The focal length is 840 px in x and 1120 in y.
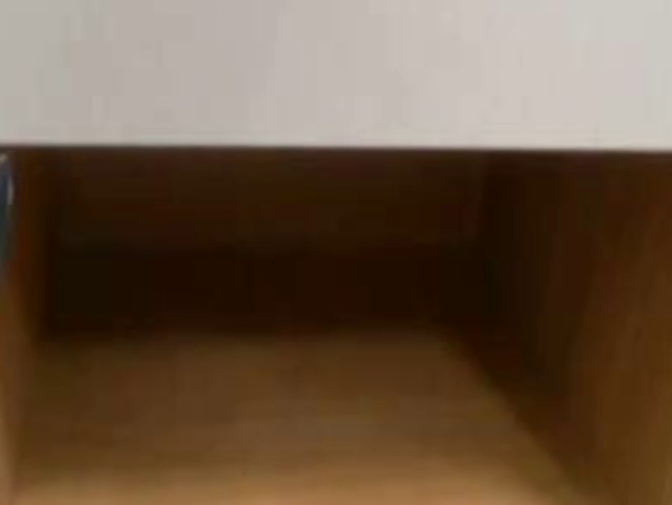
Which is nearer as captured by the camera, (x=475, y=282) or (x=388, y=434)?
(x=388, y=434)

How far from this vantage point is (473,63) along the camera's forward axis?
0.349 m

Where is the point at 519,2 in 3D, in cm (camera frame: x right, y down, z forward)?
(7.4, -7.7, 34.2)

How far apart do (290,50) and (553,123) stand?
120 millimetres

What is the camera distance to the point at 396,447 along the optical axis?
0.553 meters

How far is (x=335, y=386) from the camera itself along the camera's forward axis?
0.586m

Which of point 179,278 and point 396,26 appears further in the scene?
point 179,278

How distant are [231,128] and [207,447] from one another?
233 millimetres

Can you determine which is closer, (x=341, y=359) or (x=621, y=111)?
(x=621, y=111)

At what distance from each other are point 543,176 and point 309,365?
204mm

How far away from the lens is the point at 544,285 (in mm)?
632

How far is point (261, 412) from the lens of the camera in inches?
21.98

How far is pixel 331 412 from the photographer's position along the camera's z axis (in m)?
0.568

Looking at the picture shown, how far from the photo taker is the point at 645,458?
51.1 cm

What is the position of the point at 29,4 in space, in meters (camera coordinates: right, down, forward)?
(-0.114, -0.069, 0.299)

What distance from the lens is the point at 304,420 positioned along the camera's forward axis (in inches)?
22.01

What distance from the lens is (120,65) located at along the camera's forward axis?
317mm

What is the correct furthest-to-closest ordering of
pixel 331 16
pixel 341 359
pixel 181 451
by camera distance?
pixel 341 359
pixel 181 451
pixel 331 16

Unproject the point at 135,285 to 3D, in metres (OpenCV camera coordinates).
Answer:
(-0.155, 0.019, 0.637)

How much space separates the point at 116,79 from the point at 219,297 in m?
0.332

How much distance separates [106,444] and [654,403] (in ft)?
1.071

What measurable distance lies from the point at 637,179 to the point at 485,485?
0.168 m

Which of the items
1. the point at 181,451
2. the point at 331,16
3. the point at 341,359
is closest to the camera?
the point at 331,16
